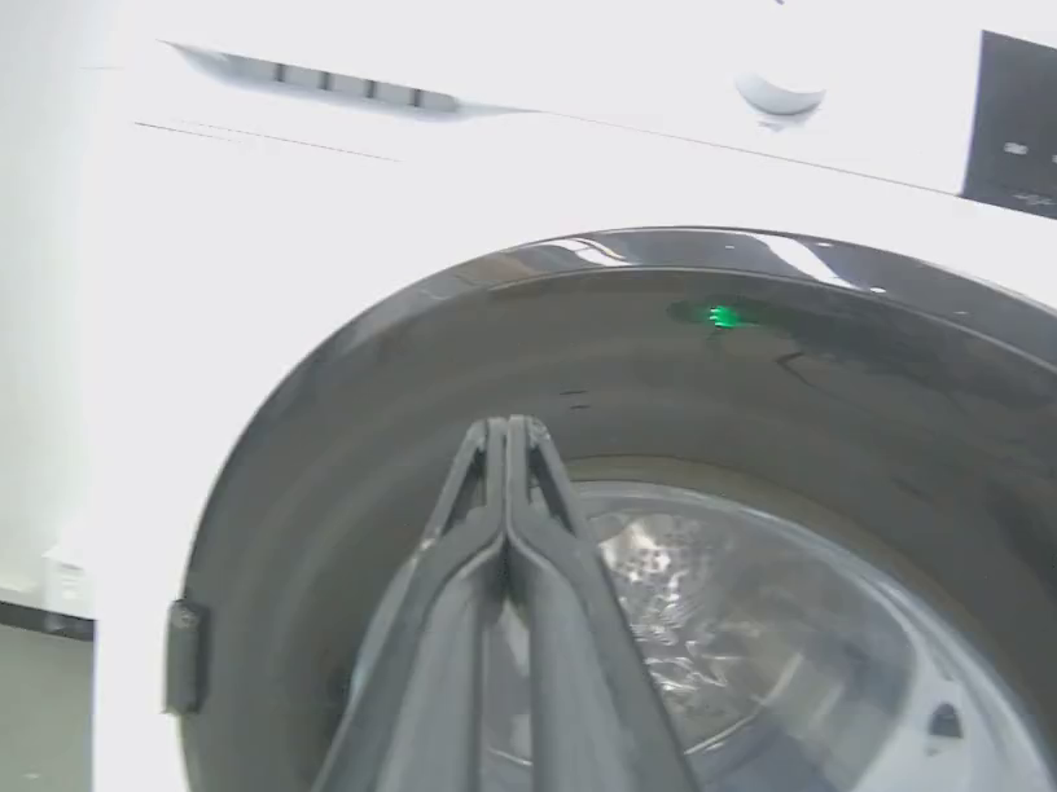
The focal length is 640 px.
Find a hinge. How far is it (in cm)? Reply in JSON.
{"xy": [185, 654], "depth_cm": 31.4}
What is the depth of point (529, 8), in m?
0.26
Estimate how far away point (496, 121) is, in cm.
27.9
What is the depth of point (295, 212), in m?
0.30
